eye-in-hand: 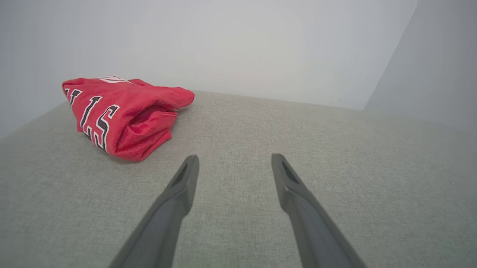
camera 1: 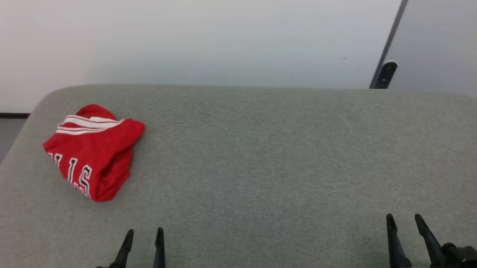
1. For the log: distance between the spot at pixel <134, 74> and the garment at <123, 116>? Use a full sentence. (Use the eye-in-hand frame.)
From the spot at pixel <134, 74> to the garment at <123, 116> it is 47 centimetres.
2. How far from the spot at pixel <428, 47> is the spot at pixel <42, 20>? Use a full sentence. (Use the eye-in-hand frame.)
The spot at pixel <42, 20> and the spot at pixel <428, 47> sit about 122 centimetres from each other.
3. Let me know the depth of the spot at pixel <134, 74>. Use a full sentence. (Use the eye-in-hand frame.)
Measured from the camera, the spot at pixel <134, 74> is 61 centimetres away.
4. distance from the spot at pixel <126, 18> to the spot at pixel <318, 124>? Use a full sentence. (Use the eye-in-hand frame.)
The distance separating the spot at pixel <126, 18> and the spot at pixel <318, 124> is roughly 60 centimetres.
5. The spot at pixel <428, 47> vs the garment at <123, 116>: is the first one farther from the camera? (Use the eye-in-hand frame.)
yes
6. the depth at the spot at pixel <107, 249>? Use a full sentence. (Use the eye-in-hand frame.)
The distance between the lens and the spot at pixel <107, 249> is 16 centimetres.
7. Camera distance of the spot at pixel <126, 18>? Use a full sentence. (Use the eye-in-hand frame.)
The distance from the camera to the spot at pixel <126, 18> is 53 centimetres.
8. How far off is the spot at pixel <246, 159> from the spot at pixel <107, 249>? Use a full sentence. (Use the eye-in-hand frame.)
The spot at pixel <107, 249> and the spot at pixel <246, 159> sit about 18 centimetres from each other.
